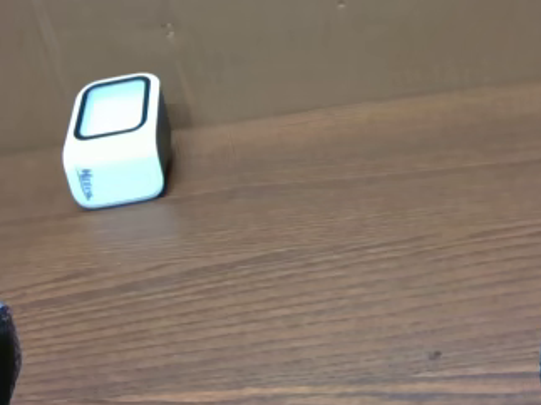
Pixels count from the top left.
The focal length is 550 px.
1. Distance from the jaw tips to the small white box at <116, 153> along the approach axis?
about 14.5 in
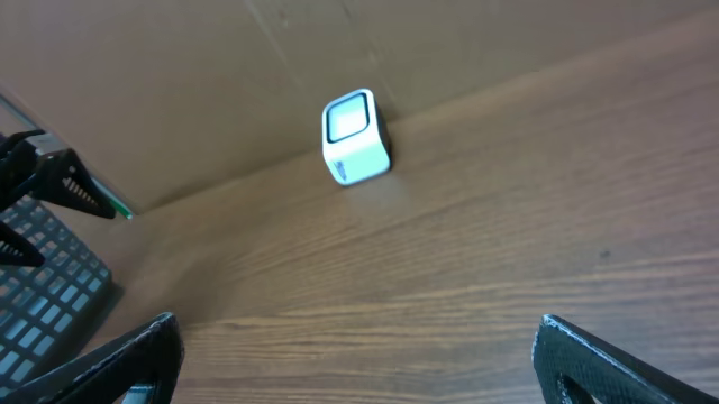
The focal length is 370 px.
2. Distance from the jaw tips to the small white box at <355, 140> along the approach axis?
about 16.8 in
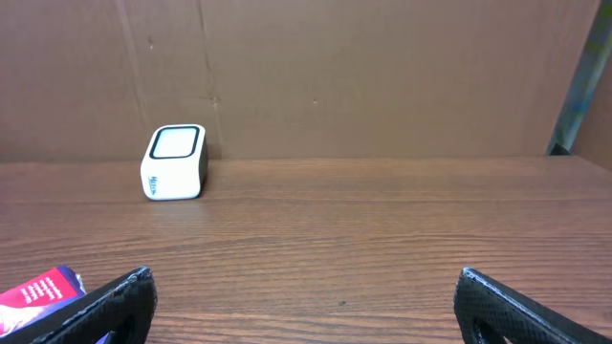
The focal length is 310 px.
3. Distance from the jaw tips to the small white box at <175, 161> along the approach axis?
about 14.7 in
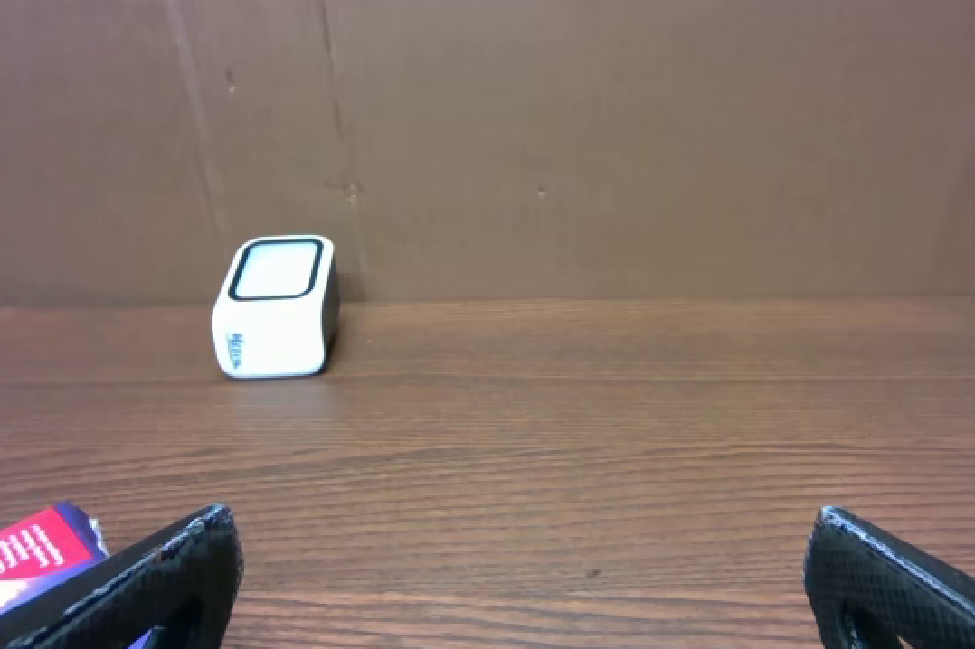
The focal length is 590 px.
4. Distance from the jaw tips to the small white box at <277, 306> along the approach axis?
about 14.7 in
